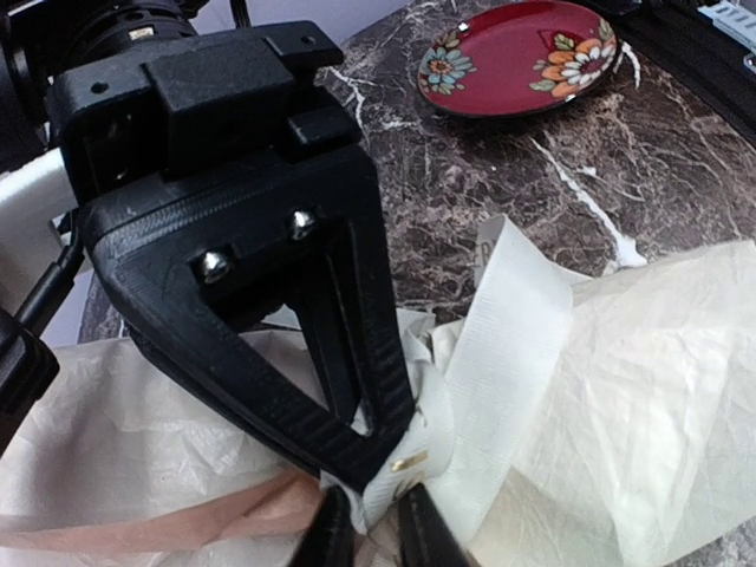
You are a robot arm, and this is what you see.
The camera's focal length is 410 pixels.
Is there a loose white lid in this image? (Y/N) N
